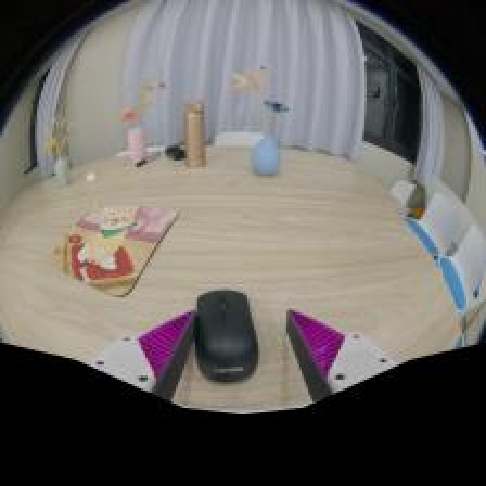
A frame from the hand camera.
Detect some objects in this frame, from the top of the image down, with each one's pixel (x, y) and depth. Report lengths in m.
- artificial flower: [272, 105]; 0.383 m
- gold bottle: [194, 111]; 0.434 m
- artificial flower: [129, 116]; 0.448 m
- white chair: [224, 137]; 1.064 m
- pink vase: [137, 148]; 0.558 m
- small black case: [174, 152]; 0.606 m
- blue vase: [265, 157]; 0.469 m
- colorful mouse pad: [107, 250]; 0.261 m
- black computer mouse: [226, 341]; 0.131 m
- small white object: [124, 359]; 0.070 m
- small white object: [359, 359]; 0.070 m

